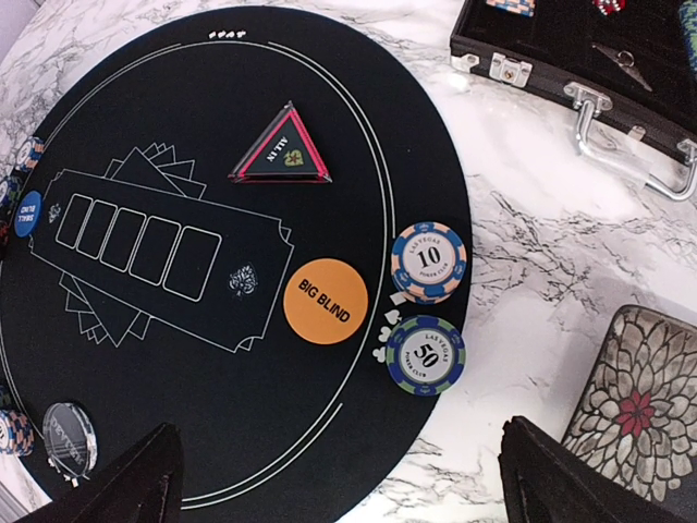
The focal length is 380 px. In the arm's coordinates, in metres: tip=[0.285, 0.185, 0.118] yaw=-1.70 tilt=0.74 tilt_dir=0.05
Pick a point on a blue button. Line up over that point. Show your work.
Blue button: at (29, 207)
Going straight down, the gripper lands at: (374, 405)
Gap right in the picture ≈ -0.332 m
Gap up in the picture ≈ 0.155 m
Picture right, in the arm's axes = (cos(yaw), sin(yaw)) = (cos(-1.70), sin(-1.70)) = (-0.129, -0.992)
Picture up, in the arm's axes = (-sin(yaw), cos(yaw)) = (0.992, -0.129)
Move = gap right * picture right + gap up * picture up = -0.332 * (-0.129, -0.992) + 0.155 * (0.992, -0.129) = (0.197, 0.309) m
Target = tip + move = (0.285, 0.185) + (0.197, 0.309) = (0.482, 0.494) m
Length of the move = sqrt(0.197^2 + 0.309^2) = 0.366 m
Lined up already (within 0.02 m)? 0.366 >= 0.02, so no
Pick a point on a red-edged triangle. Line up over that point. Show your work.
Red-edged triangle: at (284, 155)
Going straight down, the gripper lands at: (374, 405)
Gap right in the picture ≈ -0.052 m
Gap up in the picture ≈ 0.155 m
Picture right, in the arm's axes = (cos(yaw), sin(yaw)) = (cos(-1.70), sin(-1.70)) = (-0.129, -0.992)
Picture up, in the arm's axes = (-sin(yaw), cos(yaw)) = (0.992, -0.129)
Move = gap right * picture right + gap up * picture up = -0.052 * (-0.129, -0.992) + 0.155 * (0.992, -0.129) = (0.160, 0.032) m
Target = tip + move = (0.285, 0.185) + (0.160, 0.032) = (0.445, 0.217) m
Length of the move = sqrt(0.160^2 + 0.032^2) = 0.163 m
Lined up already (within 0.02 m)? 0.163 >= 0.02, so no
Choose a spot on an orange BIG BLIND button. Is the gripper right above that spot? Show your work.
Orange BIG BLIND button: at (325, 300)
Going straight down, the gripper lands at: (374, 405)
Gap right in the picture ≈ -0.027 m
Gap up in the picture ≈ 0.059 m
Picture right, in the arm's axes = (cos(yaw), sin(yaw)) = (cos(-1.70), sin(-1.70)) = (-0.129, -0.992)
Picture up, in the arm's axes = (-sin(yaw), cos(yaw)) = (0.992, -0.129)
Move = gap right * picture right + gap up * picture up = -0.027 * (-0.129, -0.992) + 0.059 * (0.992, -0.129) = (0.062, 0.019) m
Target = tip + move = (0.285, 0.185) + (0.062, 0.019) = (0.347, 0.204) m
Length of the move = sqrt(0.062^2 + 0.019^2) = 0.065 m
Lined up (within 0.02 m)? 0.065 >= 0.02, so no
